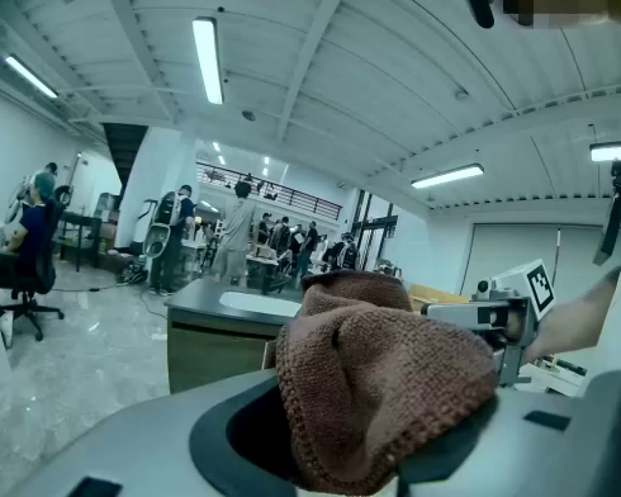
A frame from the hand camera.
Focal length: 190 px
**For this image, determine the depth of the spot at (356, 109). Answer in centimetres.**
Roughly 208.3 cm.

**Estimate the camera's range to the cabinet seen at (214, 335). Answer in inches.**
Roughly 25.8 in.

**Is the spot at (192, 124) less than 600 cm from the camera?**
Yep.

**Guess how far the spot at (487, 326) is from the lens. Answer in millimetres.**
Roughly 155 mm.

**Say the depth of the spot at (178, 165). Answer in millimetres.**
Roughly 2843 mm.

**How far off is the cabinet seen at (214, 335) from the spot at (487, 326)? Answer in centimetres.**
Roughly 79.7 cm.

